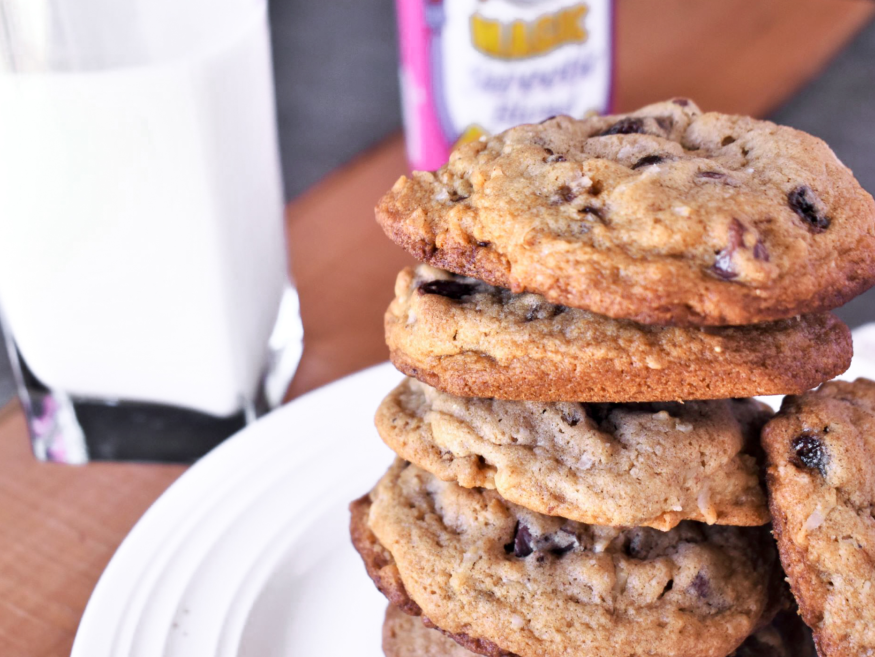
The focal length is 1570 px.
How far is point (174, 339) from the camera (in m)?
0.317
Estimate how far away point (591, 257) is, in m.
0.228
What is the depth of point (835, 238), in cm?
23.7
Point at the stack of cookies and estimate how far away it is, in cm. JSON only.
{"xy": [658, 455], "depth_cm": 24.8}
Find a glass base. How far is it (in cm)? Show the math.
Pixel: (151, 420)
Edge pixels: (31, 438), (291, 377)
Size in the image = √((291 - 31)² + (438 - 377)²) = 267 px
Actual size ≈ 5.6 cm
Depth = focal length · actual size / size in the image = 1570 · 5.6 / 267 = 32.9 cm
